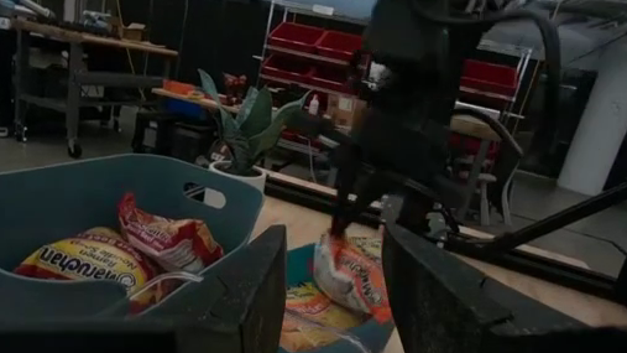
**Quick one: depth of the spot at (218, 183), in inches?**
About 18.9 in.

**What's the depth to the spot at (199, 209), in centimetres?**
Depth: 48.5 cm.

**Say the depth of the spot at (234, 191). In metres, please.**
0.470 m from the camera.

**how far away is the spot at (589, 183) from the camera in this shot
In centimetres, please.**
About 432.7 cm from the camera.

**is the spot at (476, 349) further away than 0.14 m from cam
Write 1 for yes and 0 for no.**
0

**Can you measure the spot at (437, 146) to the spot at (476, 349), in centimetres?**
Around 29.7 cm, point to point.

